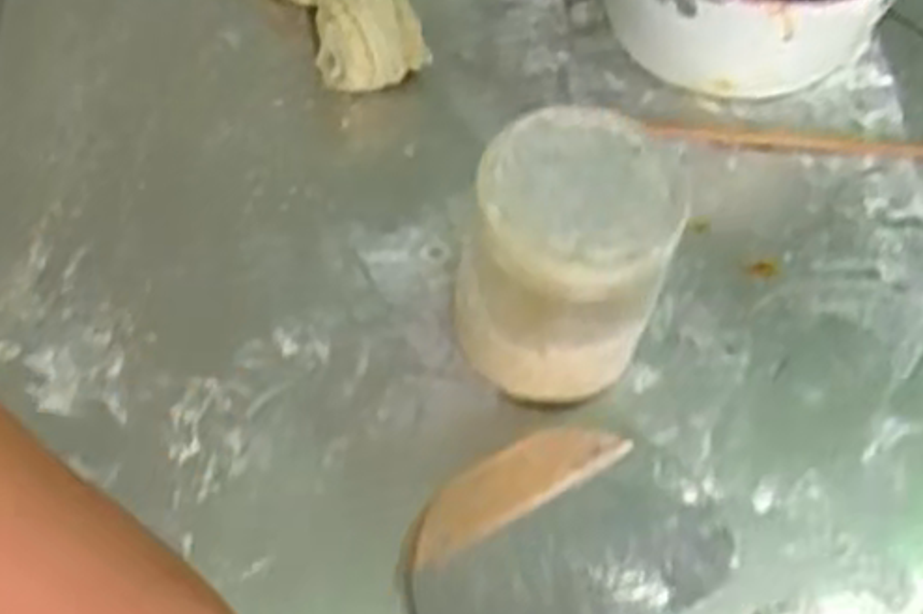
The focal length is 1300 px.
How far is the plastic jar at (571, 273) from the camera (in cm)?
64.6
